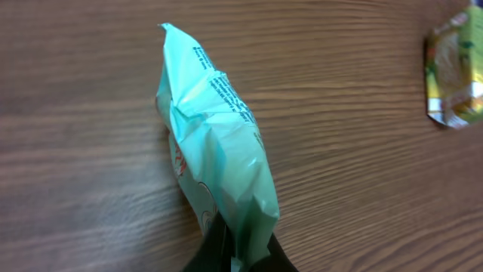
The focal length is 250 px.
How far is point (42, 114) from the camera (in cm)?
17.2
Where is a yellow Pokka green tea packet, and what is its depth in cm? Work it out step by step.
Location: (455, 41)
Endpoints: (454, 17), (454, 128)
Size in the image = 128 − 17 = 111 px
Physical size ≈ 13.1 cm
Distance = focal length × physical size / size in the image = 250 × 13.1 / 111 = 29.5 cm
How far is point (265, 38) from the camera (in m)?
0.253
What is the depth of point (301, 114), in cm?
23.5
